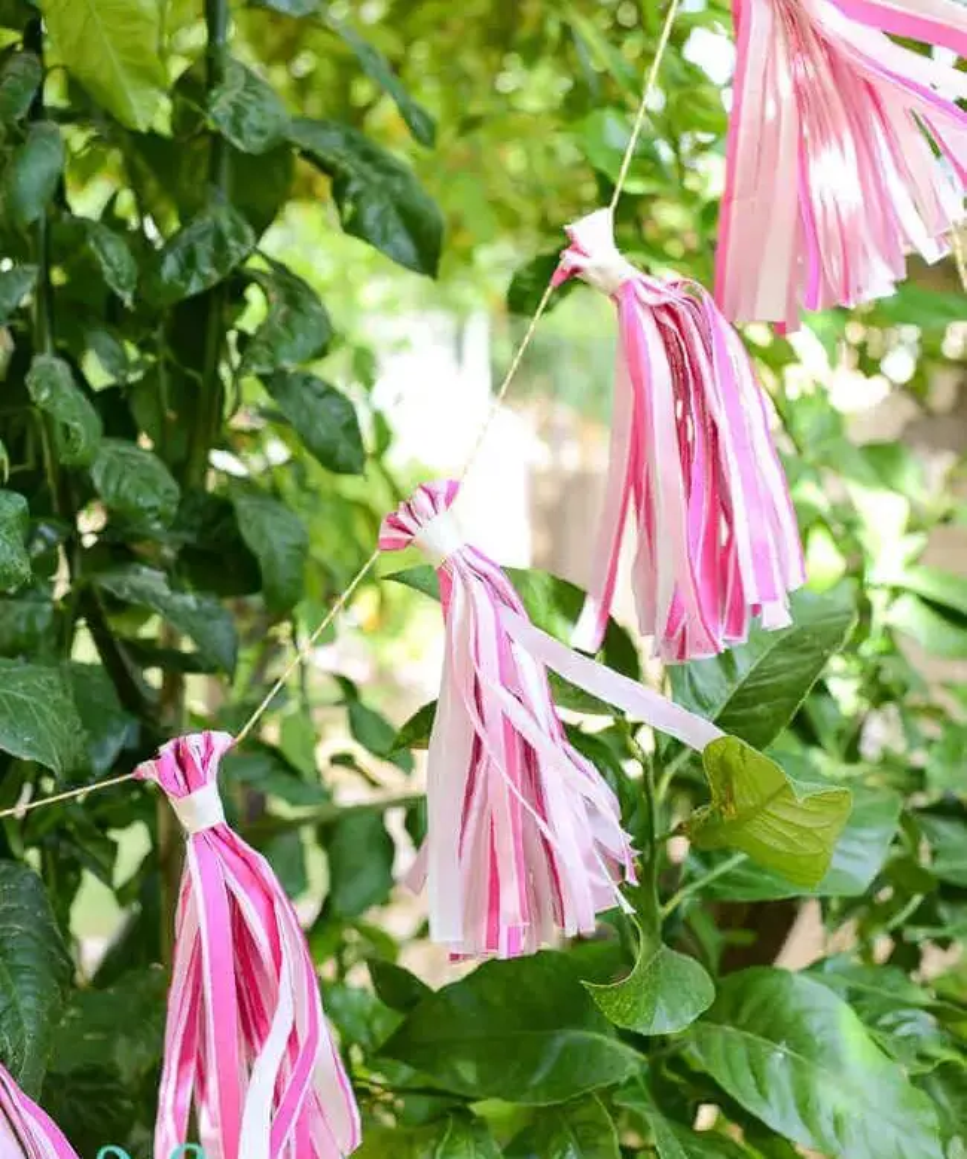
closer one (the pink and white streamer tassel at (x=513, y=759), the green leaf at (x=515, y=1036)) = The pink and white streamer tassel.
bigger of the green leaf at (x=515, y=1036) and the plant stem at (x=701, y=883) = The green leaf.
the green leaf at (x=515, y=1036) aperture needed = 6 cm.
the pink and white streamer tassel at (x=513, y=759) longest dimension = 17 cm.
